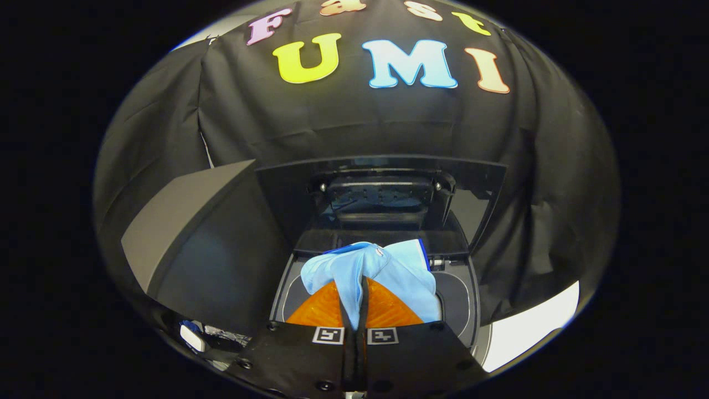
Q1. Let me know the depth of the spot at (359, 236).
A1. 12.7 in

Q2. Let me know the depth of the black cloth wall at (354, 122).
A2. 26.6 in

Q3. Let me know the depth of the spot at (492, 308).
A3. 26.4 in

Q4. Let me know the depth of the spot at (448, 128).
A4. 24.0 in

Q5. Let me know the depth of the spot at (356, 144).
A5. 29.0 in

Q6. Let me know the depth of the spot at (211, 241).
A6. 7.6 in

